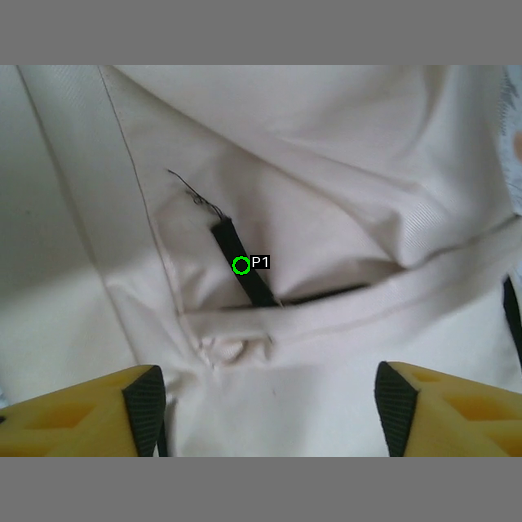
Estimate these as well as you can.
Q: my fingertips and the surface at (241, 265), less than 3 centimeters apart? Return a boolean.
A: false
